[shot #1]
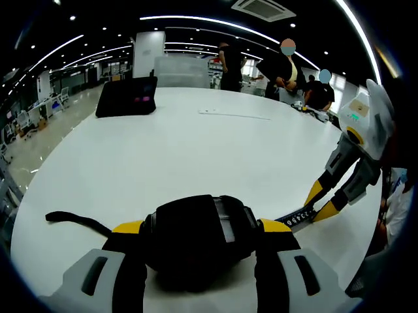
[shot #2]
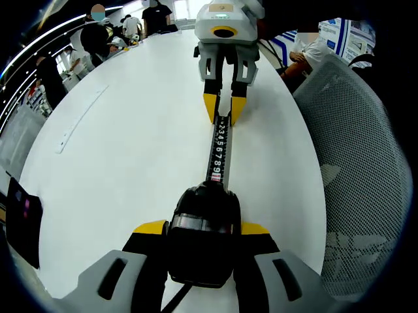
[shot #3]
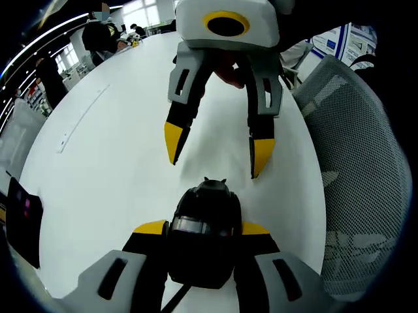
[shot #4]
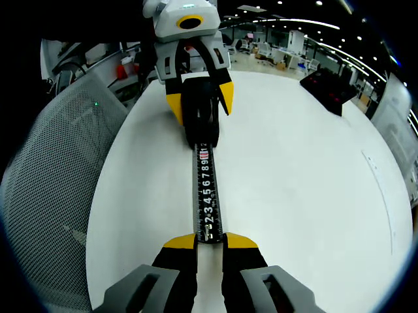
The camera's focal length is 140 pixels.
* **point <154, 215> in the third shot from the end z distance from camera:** 153 millimetres.
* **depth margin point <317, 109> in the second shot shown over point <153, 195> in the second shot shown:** 38 millimetres.
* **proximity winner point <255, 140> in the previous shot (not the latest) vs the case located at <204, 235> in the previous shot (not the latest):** The case located at <204, 235> in the previous shot (not the latest).
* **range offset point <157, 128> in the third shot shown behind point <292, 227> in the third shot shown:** 87 millimetres.
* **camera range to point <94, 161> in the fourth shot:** 187 millimetres.
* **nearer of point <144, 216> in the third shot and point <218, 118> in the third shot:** Point <144, 216> in the third shot.
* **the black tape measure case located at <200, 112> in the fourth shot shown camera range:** 162 millimetres.
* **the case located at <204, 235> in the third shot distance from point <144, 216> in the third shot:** 115 millimetres.
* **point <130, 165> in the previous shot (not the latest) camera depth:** 189 millimetres.
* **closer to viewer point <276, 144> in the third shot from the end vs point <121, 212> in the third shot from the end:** Point <121, 212> in the third shot from the end.
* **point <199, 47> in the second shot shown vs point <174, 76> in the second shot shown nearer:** Point <199, 47> in the second shot shown.
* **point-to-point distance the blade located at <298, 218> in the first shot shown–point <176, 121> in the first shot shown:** 368 millimetres.
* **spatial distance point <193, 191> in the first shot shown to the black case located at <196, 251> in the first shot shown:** 131 millimetres.
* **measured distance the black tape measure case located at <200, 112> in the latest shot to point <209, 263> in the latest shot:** 168 millimetres.
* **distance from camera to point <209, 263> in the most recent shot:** 107 millimetres.
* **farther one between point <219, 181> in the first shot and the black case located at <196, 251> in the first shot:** Point <219, 181> in the first shot.
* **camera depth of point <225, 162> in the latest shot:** 177 millimetres.
